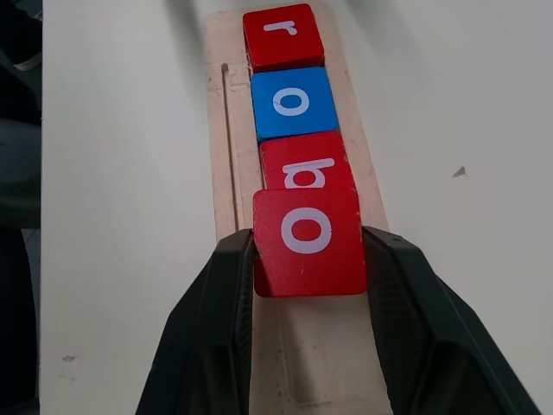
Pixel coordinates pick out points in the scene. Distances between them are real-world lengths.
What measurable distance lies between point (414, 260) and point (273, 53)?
95 millimetres

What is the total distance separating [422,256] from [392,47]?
11.4 cm

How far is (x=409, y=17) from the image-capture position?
15.6 centimetres

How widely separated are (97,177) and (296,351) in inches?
3.98

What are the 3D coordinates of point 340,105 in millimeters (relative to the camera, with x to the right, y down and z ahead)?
(28, -42, 139)

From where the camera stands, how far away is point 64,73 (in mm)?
157

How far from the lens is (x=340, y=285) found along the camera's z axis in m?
0.09

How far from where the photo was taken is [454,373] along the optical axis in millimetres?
59

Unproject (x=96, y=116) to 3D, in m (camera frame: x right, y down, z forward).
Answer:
(-0.076, -0.040, 0.146)

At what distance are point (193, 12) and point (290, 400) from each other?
16.9 centimetres

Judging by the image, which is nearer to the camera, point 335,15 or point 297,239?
point 297,239

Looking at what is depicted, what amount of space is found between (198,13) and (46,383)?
6.48 inches

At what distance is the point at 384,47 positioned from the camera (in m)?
0.15

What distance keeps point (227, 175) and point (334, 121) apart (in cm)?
4.4

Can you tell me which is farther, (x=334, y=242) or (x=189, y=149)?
(x=189, y=149)

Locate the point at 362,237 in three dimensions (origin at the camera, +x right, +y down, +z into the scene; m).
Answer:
(0.025, 0.008, 0.095)

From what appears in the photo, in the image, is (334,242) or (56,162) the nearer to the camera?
(334,242)

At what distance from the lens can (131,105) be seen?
14.6 cm

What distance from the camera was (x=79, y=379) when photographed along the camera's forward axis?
111 millimetres

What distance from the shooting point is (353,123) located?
137 millimetres

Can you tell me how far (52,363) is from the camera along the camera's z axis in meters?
0.11
